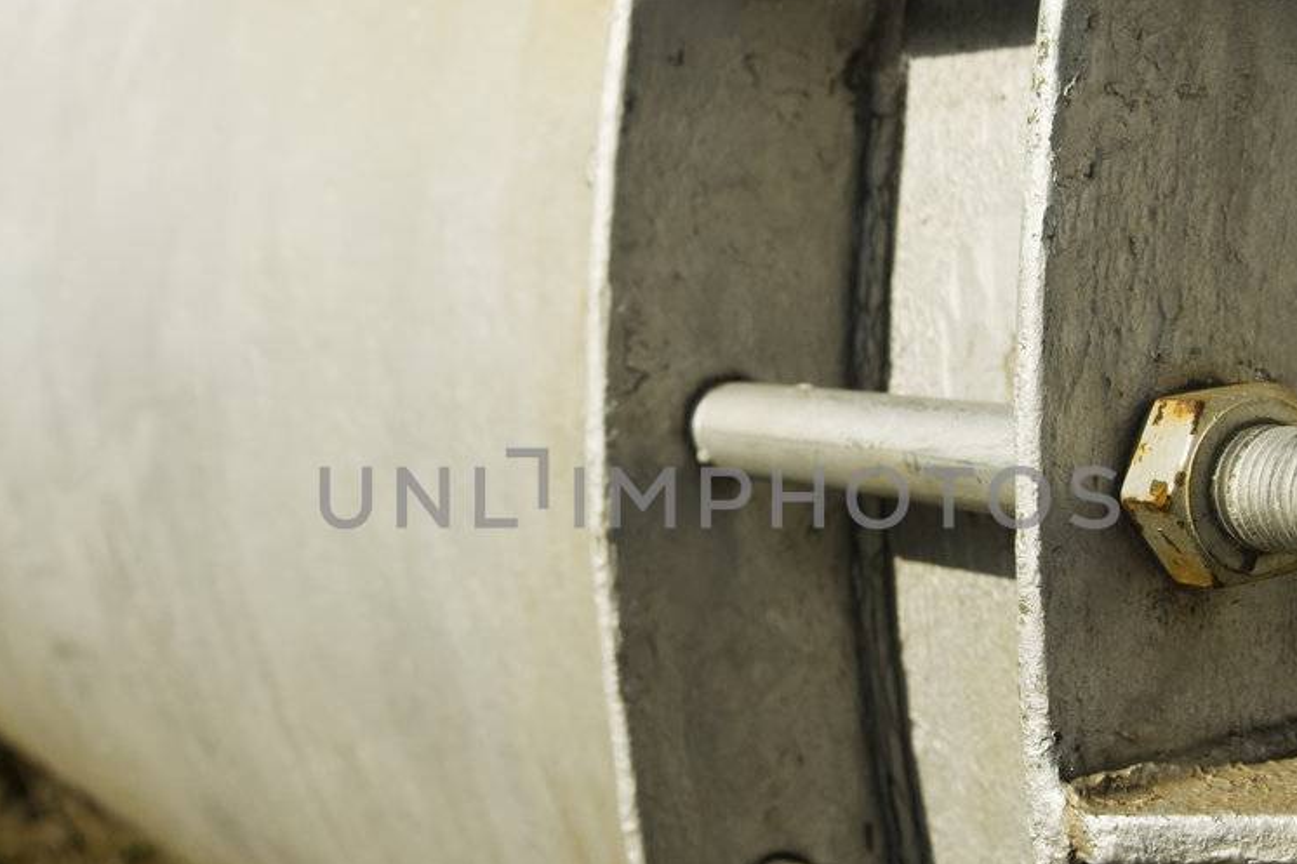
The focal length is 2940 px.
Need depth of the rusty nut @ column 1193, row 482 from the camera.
47.4 centimeters
